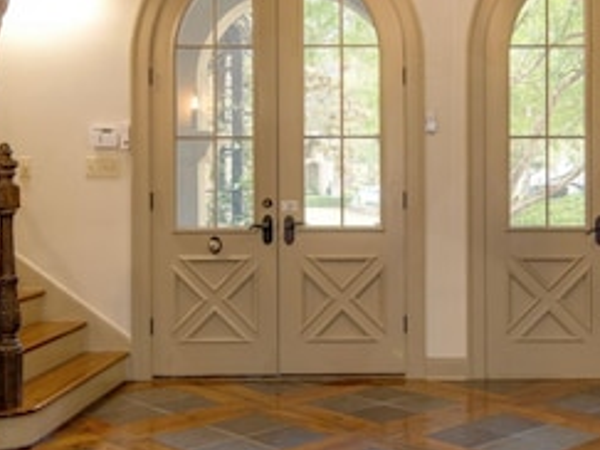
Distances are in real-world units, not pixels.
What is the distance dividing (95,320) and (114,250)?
0.42 metres

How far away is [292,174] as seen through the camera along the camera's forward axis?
16.6ft

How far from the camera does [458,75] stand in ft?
15.8

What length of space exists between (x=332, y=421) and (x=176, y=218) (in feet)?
5.47

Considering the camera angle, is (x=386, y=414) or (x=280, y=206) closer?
(x=386, y=414)

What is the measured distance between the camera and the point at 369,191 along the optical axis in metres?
5.02

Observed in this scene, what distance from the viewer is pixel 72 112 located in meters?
5.23

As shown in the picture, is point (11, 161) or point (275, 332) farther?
point (275, 332)

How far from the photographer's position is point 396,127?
16.2 feet

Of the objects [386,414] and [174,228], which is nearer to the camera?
[386,414]

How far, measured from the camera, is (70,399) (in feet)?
14.6

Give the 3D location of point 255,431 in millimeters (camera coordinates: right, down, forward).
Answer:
(-189, 974, 4137)

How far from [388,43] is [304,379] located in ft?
6.78

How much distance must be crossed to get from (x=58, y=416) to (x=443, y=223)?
2257mm

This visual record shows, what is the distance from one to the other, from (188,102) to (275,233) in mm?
950

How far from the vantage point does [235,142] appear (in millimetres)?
5140

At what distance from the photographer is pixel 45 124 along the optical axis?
5.27m

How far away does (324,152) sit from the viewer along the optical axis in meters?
5.04

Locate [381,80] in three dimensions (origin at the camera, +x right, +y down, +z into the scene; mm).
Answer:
(496, -870, 4945)

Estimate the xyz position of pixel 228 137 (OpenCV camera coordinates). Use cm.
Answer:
(-41, -54, 515)

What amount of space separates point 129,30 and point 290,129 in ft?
3.68
